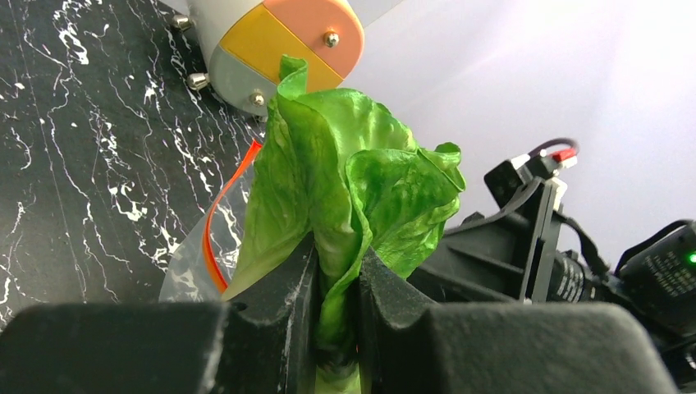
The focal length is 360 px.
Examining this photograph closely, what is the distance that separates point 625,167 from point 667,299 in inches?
20.91

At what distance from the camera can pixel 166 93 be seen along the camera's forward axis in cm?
47.8

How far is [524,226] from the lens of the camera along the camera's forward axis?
24.0 centimetres

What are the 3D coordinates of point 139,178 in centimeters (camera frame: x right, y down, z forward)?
(-21.6, -2.3, 37.7)

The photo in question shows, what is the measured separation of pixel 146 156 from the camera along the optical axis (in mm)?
398

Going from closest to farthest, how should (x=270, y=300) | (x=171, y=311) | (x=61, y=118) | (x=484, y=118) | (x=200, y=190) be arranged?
(x=171, y=311), (x=270, y=300), (x=61, y=118), (x=200, y=190), (x=484, y=118)

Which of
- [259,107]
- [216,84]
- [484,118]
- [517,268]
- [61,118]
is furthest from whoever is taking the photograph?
[484,118]

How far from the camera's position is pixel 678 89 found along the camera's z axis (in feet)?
1.994

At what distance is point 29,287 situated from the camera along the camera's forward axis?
0.251 m

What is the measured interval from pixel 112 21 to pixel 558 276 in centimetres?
57.1

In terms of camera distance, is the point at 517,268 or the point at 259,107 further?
the point at 259,107

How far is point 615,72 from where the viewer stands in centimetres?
65.1

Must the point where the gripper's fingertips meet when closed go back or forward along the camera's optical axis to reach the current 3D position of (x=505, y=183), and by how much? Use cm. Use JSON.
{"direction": "forward", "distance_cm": 16.8}

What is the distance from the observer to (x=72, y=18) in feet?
1.321

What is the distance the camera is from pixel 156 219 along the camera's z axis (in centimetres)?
36.9

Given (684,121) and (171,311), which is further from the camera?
(684,121)

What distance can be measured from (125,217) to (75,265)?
2.69 inches

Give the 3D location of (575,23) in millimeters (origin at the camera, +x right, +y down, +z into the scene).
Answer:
(456, -345, 683)

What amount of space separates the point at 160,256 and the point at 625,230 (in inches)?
29.42

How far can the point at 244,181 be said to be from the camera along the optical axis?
53.2 centimetres

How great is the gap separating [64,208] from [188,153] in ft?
0.588

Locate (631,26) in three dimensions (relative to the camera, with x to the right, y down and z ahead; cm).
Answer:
(53.1, -31.8, 64.2)

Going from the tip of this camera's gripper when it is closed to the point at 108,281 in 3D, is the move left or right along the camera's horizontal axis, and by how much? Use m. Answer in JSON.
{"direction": "left", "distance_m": 0.197}

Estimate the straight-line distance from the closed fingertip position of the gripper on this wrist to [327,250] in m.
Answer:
0.041

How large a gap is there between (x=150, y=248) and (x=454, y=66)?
0.709 m

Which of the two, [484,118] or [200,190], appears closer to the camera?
[200,190]

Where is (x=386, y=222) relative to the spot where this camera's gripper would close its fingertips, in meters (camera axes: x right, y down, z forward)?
(0.018, -0.011, -0.022)
